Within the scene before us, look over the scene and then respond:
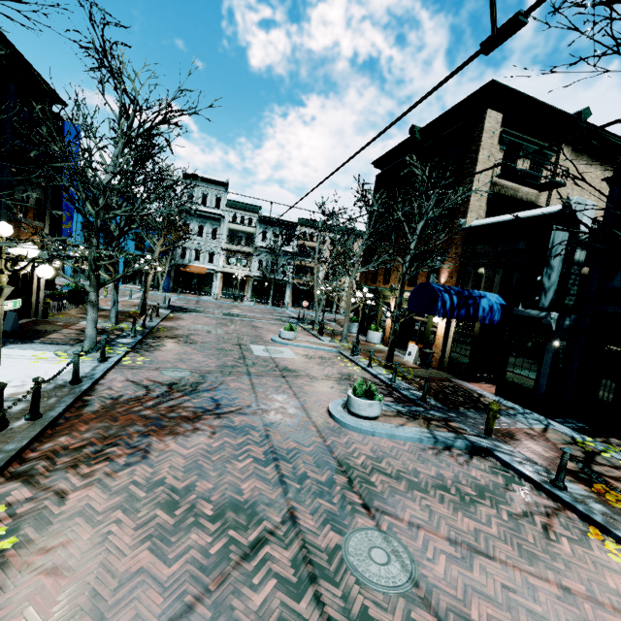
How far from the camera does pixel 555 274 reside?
11.0 meters

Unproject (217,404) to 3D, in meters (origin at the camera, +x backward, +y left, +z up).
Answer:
(-8.45, 2.52, -2.55)

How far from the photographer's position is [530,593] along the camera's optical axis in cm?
412

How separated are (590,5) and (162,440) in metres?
11.6

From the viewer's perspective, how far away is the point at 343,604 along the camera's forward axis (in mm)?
3605

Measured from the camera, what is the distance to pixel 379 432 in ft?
26.0

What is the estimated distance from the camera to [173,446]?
617 centimetres

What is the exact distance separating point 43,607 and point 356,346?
14649 millimetres

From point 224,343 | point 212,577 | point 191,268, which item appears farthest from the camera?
point 191,268

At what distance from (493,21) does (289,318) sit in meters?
28.5

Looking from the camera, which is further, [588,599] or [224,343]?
[224,343]

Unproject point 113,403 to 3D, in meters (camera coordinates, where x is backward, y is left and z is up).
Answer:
(-7.61, 4.84, -2.27)

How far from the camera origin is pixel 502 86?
14.5 metres

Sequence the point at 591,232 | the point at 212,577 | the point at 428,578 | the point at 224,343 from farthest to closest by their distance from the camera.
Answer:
1. the point at 224,343
2. the point at 591,232
3. the point at 428,578
4. the point at 212,577

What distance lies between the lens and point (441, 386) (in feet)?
43.5

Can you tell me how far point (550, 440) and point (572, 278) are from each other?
571 centimetres

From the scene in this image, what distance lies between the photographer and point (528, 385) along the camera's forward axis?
472 inches

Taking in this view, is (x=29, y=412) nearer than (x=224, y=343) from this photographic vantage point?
Yes

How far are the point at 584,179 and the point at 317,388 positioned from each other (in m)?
8.75

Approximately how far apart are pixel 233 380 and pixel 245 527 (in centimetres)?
624

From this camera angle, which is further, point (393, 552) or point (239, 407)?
point (239, 407)

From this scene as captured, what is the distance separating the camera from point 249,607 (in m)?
3.41

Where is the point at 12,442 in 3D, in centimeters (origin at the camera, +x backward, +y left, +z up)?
(-531, 510, -227)
